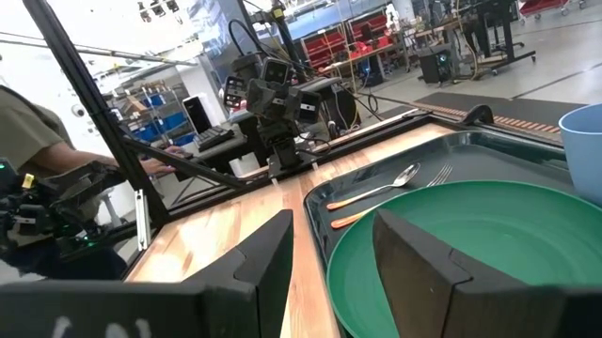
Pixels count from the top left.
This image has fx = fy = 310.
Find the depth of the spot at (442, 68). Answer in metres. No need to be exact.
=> 4.85 metres, roughly.
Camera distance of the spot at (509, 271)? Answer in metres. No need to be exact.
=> Maybe 0.28 metres.
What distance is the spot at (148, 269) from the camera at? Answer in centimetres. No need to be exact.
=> It's roughly 62 centimetres from the lens.
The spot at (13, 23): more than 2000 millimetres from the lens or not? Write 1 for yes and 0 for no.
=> 1
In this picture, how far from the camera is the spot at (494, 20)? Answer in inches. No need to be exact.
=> Estimated at 179 inches.
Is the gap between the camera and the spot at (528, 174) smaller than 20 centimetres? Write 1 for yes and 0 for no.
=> 0
